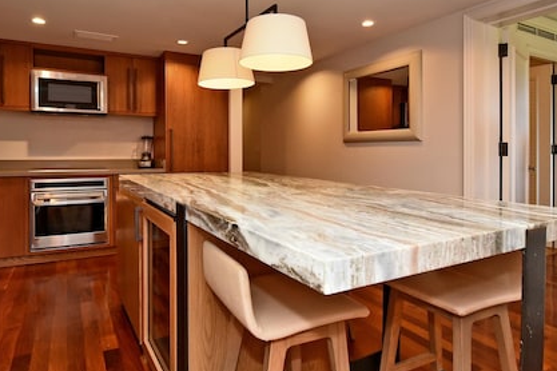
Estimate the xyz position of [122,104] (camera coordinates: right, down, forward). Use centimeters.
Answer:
(-177, -91, 392)

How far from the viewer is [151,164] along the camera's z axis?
166 inches

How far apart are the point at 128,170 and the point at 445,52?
312cm

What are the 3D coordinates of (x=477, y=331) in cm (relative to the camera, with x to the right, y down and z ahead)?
(116, 85, 244)

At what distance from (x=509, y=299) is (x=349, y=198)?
0.58 m

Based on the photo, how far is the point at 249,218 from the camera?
99 centimetres

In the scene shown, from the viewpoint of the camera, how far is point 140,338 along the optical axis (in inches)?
77.0

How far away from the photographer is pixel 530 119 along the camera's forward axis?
4.45 metres

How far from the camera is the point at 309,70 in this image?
4.66 metres

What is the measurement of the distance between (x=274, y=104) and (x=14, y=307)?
3892 mm

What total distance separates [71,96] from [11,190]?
3.60ft

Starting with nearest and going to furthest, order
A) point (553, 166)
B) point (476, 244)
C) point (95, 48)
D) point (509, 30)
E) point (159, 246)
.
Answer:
point (476, 244) → point (159, 246) → point (509, 30) → point (95, 48) → point (553, 166)

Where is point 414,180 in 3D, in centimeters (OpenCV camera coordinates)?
(121, -6, 350)

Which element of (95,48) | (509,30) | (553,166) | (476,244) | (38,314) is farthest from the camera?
(553,166)

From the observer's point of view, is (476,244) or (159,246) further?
(159,246)

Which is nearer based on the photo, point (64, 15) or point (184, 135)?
point (64, 15)

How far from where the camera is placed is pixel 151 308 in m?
1.82

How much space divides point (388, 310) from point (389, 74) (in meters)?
2.75

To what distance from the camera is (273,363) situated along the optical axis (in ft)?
3.45

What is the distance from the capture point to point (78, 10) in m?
2.62

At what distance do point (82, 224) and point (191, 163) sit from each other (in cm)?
129

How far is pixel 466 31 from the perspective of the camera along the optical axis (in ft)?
9.78

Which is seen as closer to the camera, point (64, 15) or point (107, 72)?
point (64, 15)
